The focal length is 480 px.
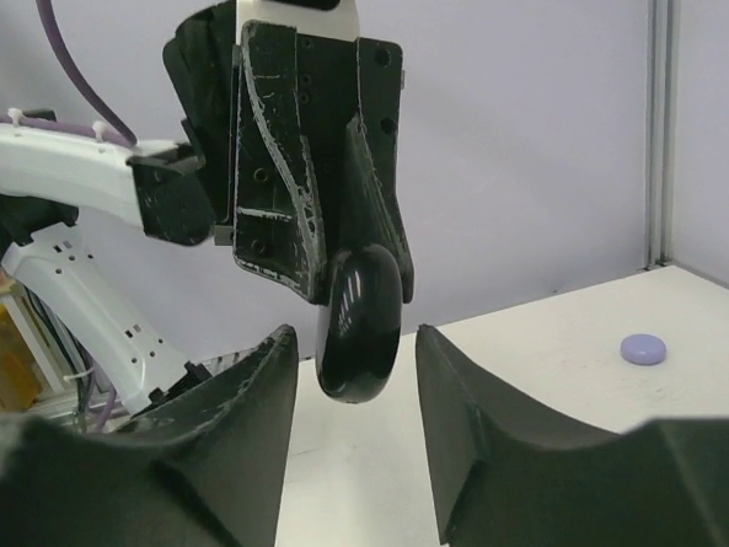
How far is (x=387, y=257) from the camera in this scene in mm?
138

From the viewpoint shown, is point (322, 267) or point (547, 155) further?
point (547, 155)

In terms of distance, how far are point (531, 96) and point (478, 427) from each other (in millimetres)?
762

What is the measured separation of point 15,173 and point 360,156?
34.8 cm

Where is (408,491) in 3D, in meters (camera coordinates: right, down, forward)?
(0.045, 0.220, 0.479)

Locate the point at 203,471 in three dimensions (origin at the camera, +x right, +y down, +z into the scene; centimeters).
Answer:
(-2.1, 2.6, 6.2)

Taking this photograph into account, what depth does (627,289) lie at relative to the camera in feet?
2.45

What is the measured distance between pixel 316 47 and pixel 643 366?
555 millimetres

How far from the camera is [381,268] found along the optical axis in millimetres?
132

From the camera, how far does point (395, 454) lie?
1.736ft

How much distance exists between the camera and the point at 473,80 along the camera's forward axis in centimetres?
71.6

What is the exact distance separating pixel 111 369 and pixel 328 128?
37.0cm

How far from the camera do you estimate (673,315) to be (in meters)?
0.66

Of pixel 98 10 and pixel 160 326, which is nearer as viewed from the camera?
pixel 98 10

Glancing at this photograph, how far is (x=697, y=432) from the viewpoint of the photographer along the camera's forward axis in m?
0.03

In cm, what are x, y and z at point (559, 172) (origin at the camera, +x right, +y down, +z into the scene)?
(32.3, -16.7, 79.0)

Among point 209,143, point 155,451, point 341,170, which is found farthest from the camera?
point 209,143

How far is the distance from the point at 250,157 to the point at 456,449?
152 millimetres

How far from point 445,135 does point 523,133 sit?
126 mm

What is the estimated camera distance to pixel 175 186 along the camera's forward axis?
1.018 ft

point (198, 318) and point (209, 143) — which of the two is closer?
point (209, 143)

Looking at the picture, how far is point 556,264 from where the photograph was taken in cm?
85.4

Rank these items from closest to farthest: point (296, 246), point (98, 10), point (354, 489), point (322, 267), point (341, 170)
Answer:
1. point (322, 267)
2. point (296, 246)
3. point (341, 170)
4. point (354, 489)
5. point (98, 10)
